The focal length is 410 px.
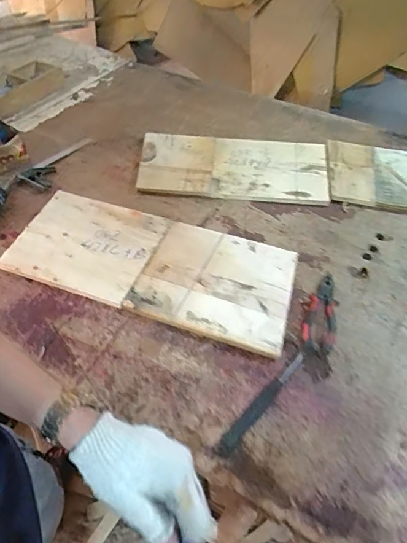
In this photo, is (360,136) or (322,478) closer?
(322,478)

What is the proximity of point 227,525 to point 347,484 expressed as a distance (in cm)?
57.2

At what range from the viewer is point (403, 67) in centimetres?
145.1

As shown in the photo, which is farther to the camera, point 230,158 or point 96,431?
point 230,158

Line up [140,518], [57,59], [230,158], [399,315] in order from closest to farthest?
[140,518] < [399,315] < [230,158] < [57,59]

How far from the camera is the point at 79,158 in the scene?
1.09m

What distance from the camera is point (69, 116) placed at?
4.147 feet

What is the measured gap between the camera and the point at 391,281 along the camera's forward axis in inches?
31.47

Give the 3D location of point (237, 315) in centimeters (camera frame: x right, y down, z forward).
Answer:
(6.1, 7.8, 73.7)

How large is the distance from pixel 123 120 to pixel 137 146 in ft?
0.65

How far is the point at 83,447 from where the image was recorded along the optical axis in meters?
0.35

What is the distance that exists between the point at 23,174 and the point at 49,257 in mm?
317

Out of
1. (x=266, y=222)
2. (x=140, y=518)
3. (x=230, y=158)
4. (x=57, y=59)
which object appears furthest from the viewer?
(x=57, y=59)

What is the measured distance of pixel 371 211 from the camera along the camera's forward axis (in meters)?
0.93

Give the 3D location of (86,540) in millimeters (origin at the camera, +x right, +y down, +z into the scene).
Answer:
(-323, 743, 1130)

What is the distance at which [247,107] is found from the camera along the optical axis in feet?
4.19

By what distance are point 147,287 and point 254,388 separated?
270 mm

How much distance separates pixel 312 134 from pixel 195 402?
821 mm

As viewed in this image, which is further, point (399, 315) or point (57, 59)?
point (57, 59)

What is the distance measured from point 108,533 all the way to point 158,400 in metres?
0.75

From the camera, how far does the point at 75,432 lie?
0.36 metres

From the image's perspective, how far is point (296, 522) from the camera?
54.4cm

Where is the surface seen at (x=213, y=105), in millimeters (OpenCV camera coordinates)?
(30, -518, 1279)
